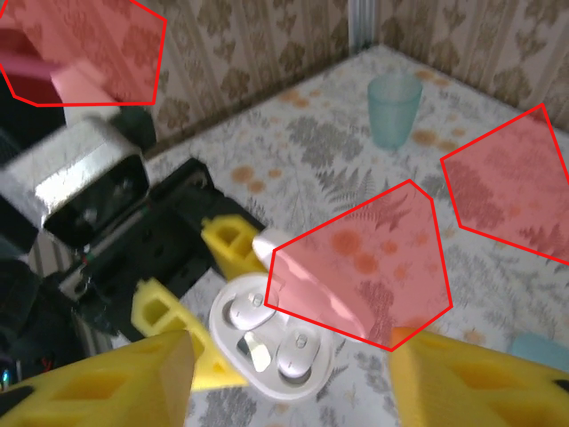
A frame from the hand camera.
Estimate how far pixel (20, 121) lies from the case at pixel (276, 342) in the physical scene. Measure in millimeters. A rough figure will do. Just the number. 165
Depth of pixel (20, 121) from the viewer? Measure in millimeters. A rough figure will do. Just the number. 172
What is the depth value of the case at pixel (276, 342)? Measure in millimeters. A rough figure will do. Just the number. 146
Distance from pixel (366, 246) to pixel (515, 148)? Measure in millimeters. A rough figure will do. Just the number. 290
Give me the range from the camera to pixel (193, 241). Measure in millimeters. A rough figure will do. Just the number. 199
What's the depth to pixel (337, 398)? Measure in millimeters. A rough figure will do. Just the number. 358
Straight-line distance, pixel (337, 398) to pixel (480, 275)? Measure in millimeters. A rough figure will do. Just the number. 222
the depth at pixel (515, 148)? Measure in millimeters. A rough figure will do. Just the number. 525
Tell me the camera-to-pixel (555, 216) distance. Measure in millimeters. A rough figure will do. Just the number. 445
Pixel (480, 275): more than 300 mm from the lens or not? Yep
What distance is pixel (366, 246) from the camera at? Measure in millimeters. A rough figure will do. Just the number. 461
